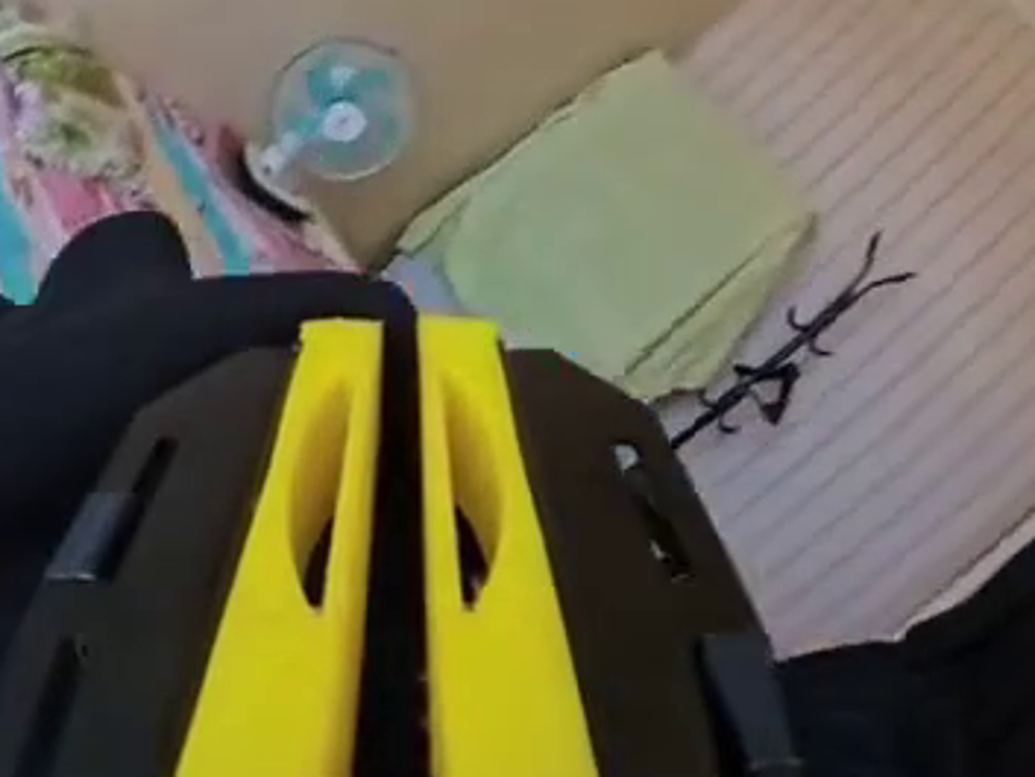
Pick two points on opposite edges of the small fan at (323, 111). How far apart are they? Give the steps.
Actual size ~ 33.4 cm
Opposite edges: (297, 57), (357, 181)
Size in pixels = sqrt((357 - 297)**2 + (181 - 57)**2) = 138 px
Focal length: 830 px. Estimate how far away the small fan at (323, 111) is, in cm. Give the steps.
Distance from the camera = focal length * actual size / size in pixels = 830 * 33.4 / 138 = 200.9 cm
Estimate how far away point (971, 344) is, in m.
2.54
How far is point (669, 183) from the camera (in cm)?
273.5
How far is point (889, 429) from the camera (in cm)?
259.4
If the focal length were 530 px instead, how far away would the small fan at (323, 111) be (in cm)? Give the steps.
Distance from the camera = focal length * actual size / size in pixels = 530 * 33.4 / 138 = 128.3 cm
